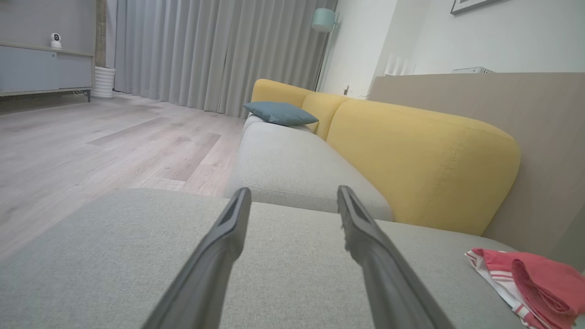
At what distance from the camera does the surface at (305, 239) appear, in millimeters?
Roughly 394 millimeters from the viewpoint.
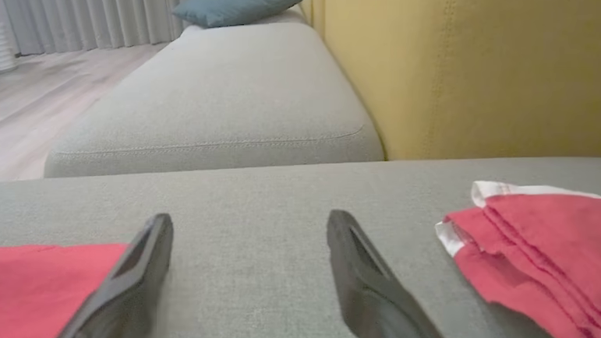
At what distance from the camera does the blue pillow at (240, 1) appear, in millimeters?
Roughly 1575 millimeters from the viewpoint.
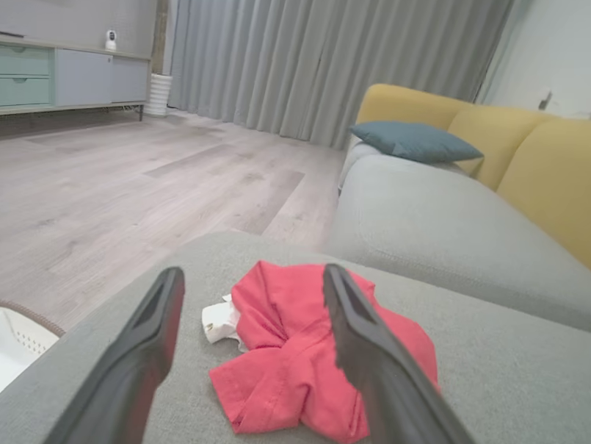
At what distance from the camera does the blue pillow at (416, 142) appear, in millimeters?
Roughly 1728 millimeters from the viewpoint.
